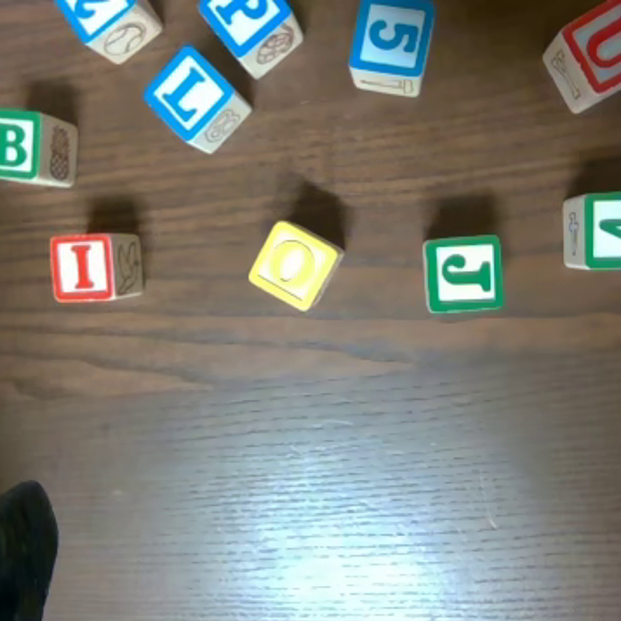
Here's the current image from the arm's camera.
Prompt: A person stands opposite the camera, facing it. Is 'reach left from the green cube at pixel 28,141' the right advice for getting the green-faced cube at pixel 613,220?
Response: yes

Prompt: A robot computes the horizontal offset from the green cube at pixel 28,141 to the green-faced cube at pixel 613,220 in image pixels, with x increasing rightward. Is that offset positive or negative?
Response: positive

